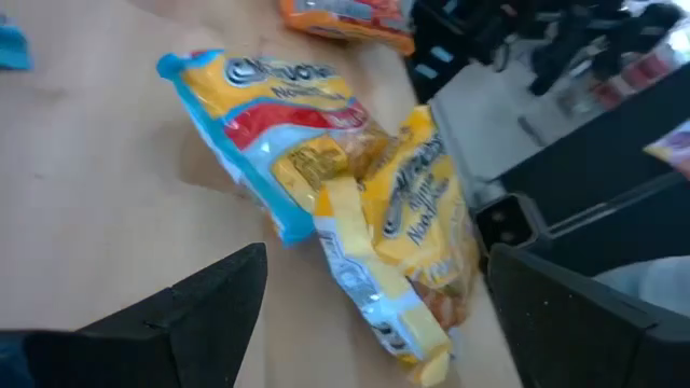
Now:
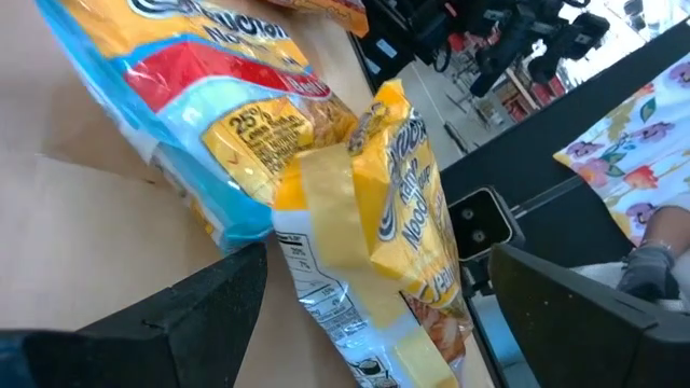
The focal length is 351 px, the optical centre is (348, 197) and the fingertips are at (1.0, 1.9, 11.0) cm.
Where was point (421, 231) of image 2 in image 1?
[426, 231]
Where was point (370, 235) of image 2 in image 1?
[377, 234]
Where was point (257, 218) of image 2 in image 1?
[305, 221]
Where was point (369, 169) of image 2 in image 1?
[375, 192]
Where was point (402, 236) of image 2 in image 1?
[406, 235]
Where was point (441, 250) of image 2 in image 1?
[443, 246]
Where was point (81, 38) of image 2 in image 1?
[198, 106]
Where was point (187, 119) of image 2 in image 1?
[261, 155]
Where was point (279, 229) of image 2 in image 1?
[318, 228]
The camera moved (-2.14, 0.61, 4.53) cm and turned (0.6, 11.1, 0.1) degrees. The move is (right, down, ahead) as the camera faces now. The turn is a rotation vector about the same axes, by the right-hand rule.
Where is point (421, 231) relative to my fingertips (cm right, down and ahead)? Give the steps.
Same point in image 1: (426, 231)
Lens distortion: small
Without the rotation = (426, 231) rotated by (-0.6, -11.1, -0.1) degrees = (357, 234)
Disparity in x = 357 - 421 = -64 px
Pixels from centre = 357 - 348 = 9 px
Depth = (focal length * move right - pixels from centre * move ahead) / disparity = (351 * (-2.14) - 9 * 4.53) / (-64) = (-751.14 - 40.77) / (-64) = -791.91 / (-64) = 12.4 cm
Right of the camera = (x - centre x) * depth / focal length = (421 - 348) * 12.4 / 351 = 2.6 cm
Down from the camera = (y - centre y) * depth / focal length = (231 - 197) * 12.4 / 351 = 1.2 cm
Offset = (right, down, depth) - fingertips = (2.6, 1.2, 12.4) - (1.0, 1.9, 11.0) = (1.6, -0.7, 1.4) cm
Is that point where the fingertips would close? no
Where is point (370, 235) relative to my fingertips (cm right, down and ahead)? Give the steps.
Same point in image 1: (377, 234)
Lens distortion: small
Without the rotation = (377, 234) rotated by (-0.6, -11.1, -0.1) degrees = (309, 238)
Disparity in x = 309 - 370 = -61 px
Pixels from centre = 309 - 348 = -39 px
Depth = (focal length * move right - pixels from centre * move ahead) / disparity = (351 * (-2.14) - (-39) * 4.53) / (-61) = (-751.14 - (-176.67)) / (-61) = -574.47 / (-61) = 9.4 cm
Right of the camera = (x - centre x) * depth / focal length = (370 - 348) * 9.4 / 351 = 0.6 cm
Down from the camera = (y - centre y) * depth / focal length = (235 - 197) * 9.4 / 351 = 1.0 cm
Offset = (right, down, depth) - fingertips = (0.6, 1.0, 9.4) - (1.0, 1.9, 11.0) = (-0.4, -0.9, -1.6) cm
Is that point where the fingertips would close? maybe
